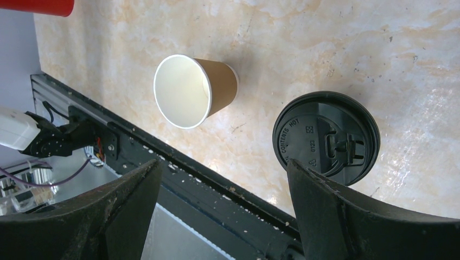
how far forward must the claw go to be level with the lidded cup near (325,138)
0.041 metres
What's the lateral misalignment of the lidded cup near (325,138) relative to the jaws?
0.084 metres to the right
